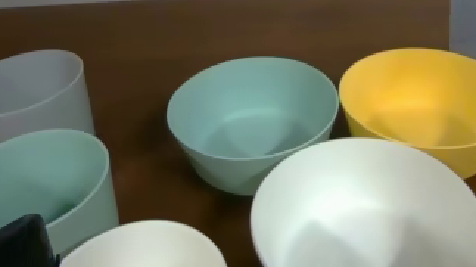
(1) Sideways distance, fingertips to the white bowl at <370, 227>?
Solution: Right: 5.0 cm.
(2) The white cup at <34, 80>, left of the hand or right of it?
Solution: Left.
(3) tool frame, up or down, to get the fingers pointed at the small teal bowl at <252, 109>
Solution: Down.
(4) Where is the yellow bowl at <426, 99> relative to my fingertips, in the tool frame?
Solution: Right: 11.4 cm, down: 12.2 cm, forward: 26.9 cm.
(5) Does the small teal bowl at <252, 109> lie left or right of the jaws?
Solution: Left.
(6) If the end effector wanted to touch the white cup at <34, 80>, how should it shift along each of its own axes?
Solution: Left: 17.9 cm, down: 8.5 cm, forward: 23.0 cm.
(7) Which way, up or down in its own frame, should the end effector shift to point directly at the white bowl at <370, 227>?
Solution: Down.
